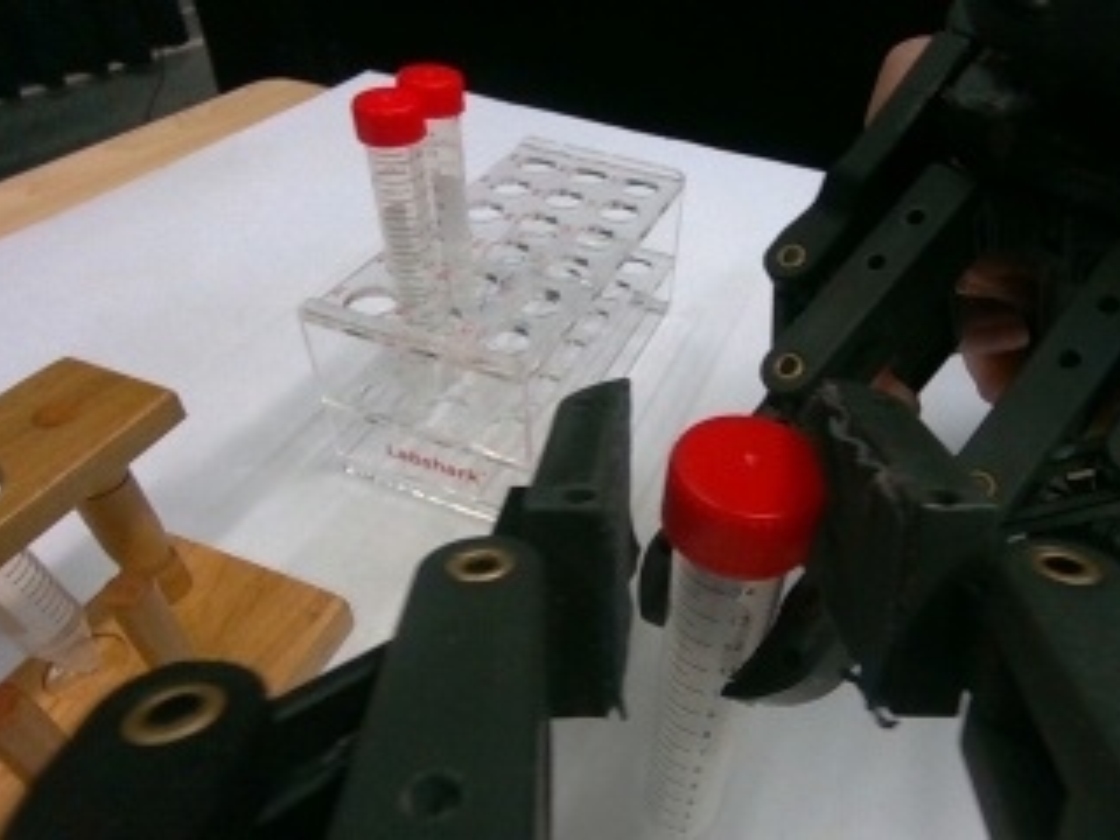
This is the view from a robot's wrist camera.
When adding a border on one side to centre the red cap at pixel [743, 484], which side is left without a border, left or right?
Left

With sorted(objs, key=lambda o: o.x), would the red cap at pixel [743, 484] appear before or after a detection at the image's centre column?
After

